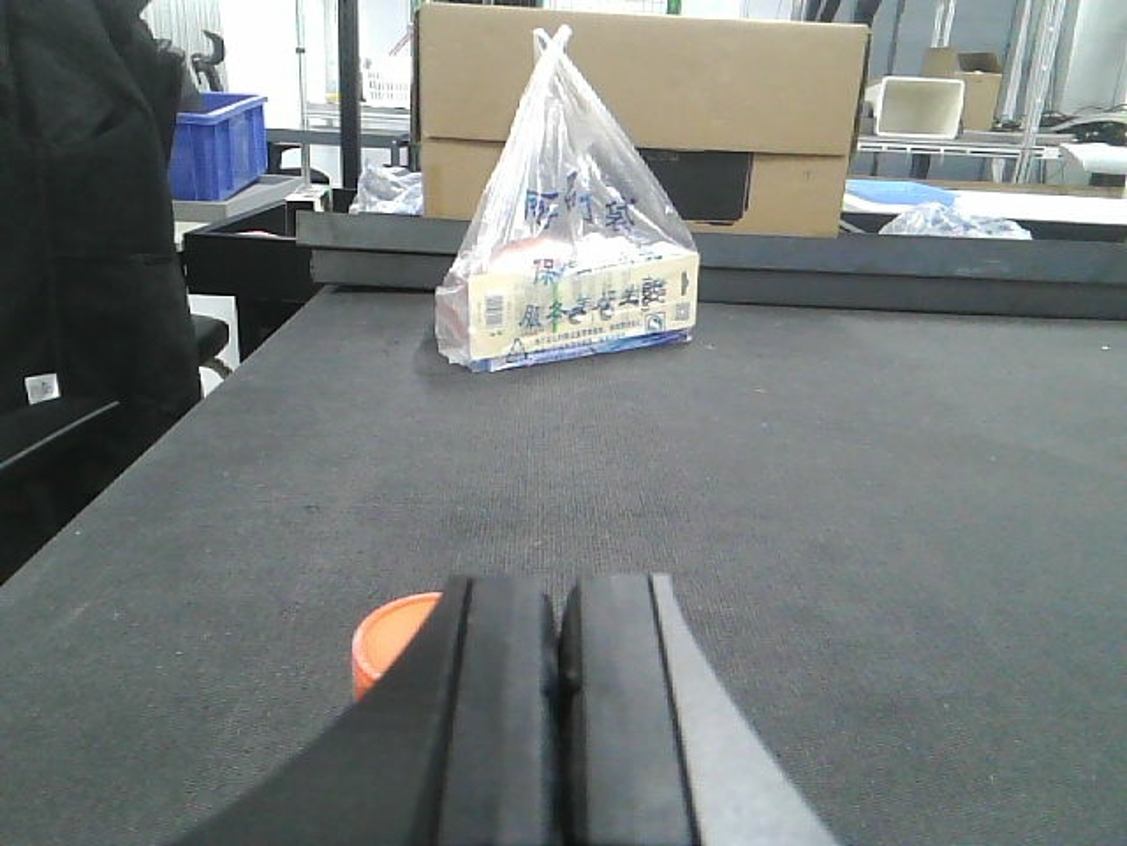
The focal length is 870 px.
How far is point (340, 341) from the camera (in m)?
0.769
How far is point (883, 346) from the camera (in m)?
0.803
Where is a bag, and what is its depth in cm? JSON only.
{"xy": [574, 267], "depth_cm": 70.8}
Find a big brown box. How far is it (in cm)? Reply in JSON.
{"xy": [705, 106], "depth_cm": 88.2}
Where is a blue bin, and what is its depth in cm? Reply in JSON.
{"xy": [213, 143], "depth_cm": 136.9}
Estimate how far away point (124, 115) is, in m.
0.930
